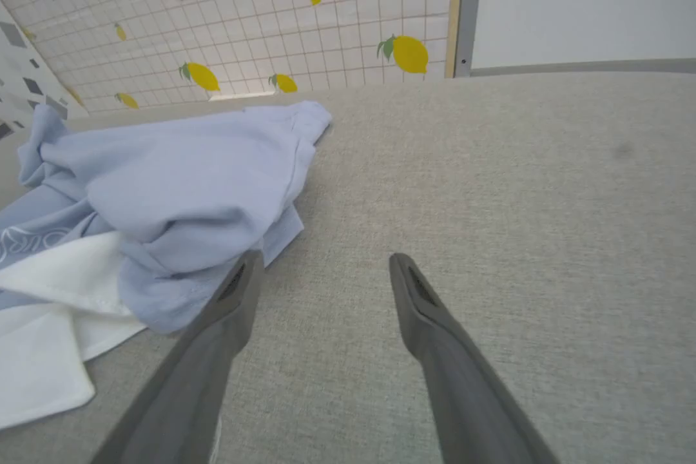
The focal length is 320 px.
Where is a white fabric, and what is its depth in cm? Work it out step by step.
Location: (18, 350)
Endpoints: (5, 268), (52, 413)
Size in pixels = √((52 − 5)² + (413 − 268)²) = 152 px
Real size ≈ 8.3 cm
Depth = focal length × real size ÷ size in pixels = 320 × 8.3 ÷ 152 = 17.5 cm
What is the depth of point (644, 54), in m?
0.774
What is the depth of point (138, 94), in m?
1.050
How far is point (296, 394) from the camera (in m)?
0.148
